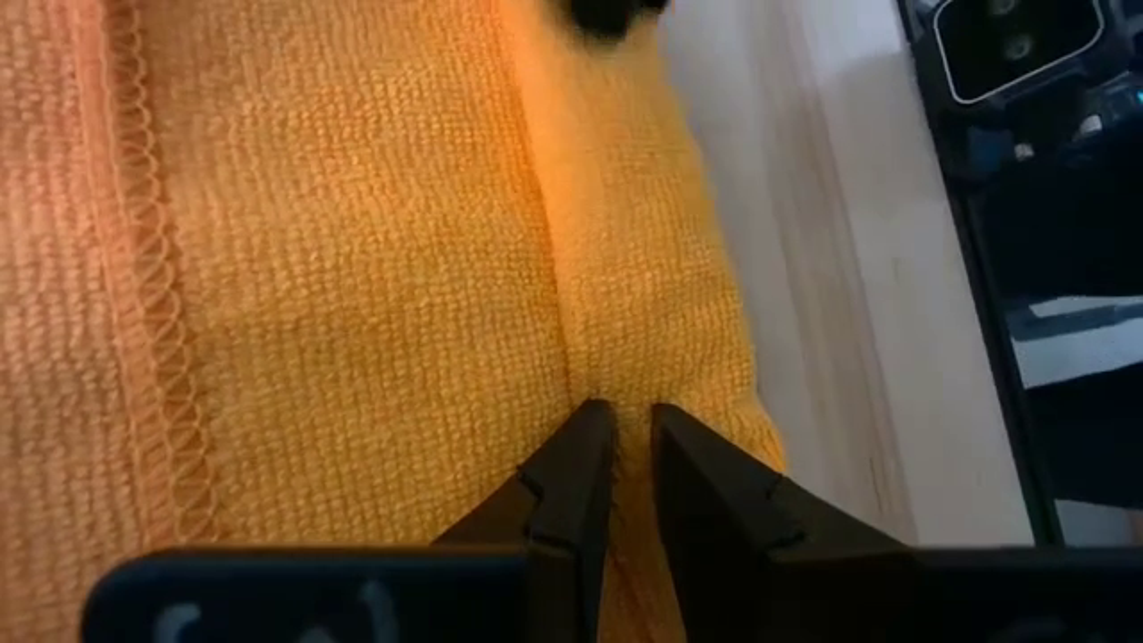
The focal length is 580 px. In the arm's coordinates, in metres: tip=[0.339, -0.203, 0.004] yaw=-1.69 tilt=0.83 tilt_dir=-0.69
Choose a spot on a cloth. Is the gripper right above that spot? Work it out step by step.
Cloth: pixel (363, 247)
Spot straight below the gripper: (629, 427)
Gap right in the image ≈ -0.051 m
Gap up in the image ≈ 0.027 m
Image right, in the arm's axes = (cos(yaw), sin(yaw)) = (cos(-1.69), sin(-1.69)) = (-0.119, -0.993)
Image up, in the arm's axes = (-sin(yaw), cos(yaw)) = (0.993, -0.119)
Move = gap right × image right + gap up × image up = -0.051 × (-0.119, -0.993) + 0.027 × (0.993, -0.119) = (0.033, 0.047) m
Goal = tip + move = (0.339, -0.203) + (0.033, 0.047) = (0.372, -0.156) m
Distance to move = √(0.033² + 0.047²) = 0.057 m
Lined up (within 0.02 m)? 0.057 ≥ 0.02, so no
